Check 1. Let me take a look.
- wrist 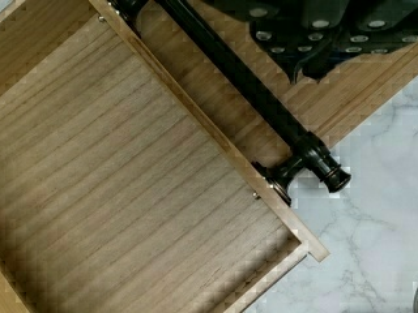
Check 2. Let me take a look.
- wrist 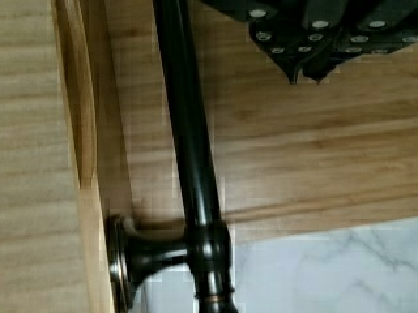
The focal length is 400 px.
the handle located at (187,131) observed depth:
244 mm.
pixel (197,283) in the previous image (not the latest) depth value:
419 mm.
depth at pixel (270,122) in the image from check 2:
304 mm.
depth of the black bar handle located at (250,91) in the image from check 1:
377 mm.
